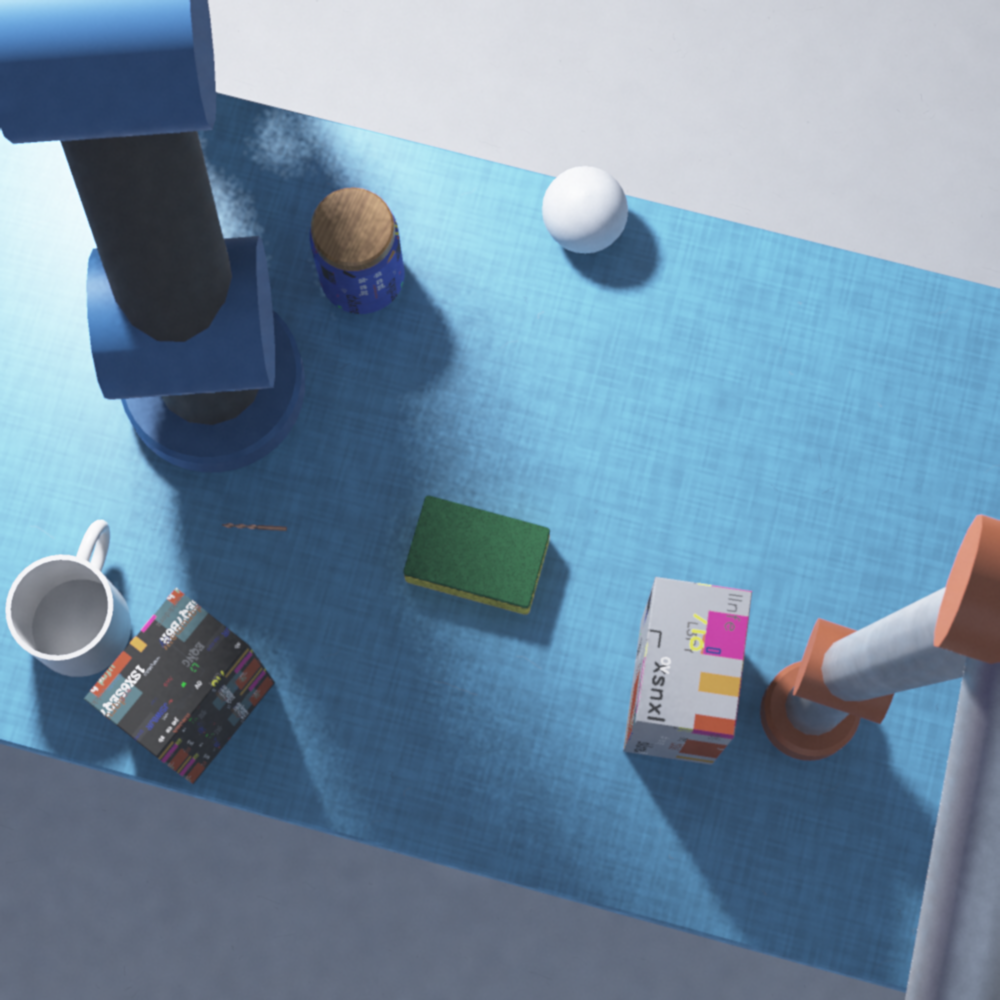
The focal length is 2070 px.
<question>Estimate the ball's real width, not how big it looks in the image. Measure in m.</question>
<answer>Approx. 0.07 m</answer>
<question>how far the ball seen at x=585, y=209 from the sponge seen at x=476, y=554
Measure in m.</question>
<answer>Approx. 0.28 m</answer>
<question>How wide is the sponge seen at x=476, y=554, so I know how far to open the claw? Measure in m.</question>
<answer>Approx. 0.07 m</answer>
<question>what length is the sponge seen at x=476, y=554
Measure in m.</question>
<answer>Approx. 0.10 m</answer>
